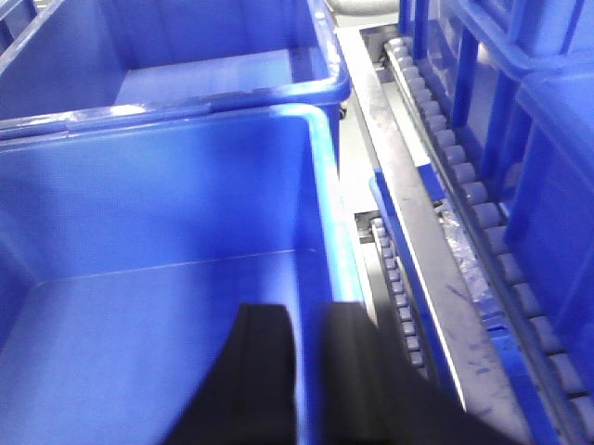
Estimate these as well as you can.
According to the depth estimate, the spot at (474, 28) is 0.458 m from the camera.
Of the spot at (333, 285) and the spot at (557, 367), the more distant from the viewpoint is the spot at (557, 367).
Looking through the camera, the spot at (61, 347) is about 0.410 m away.
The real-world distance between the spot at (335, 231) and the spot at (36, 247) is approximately 0.296 m.
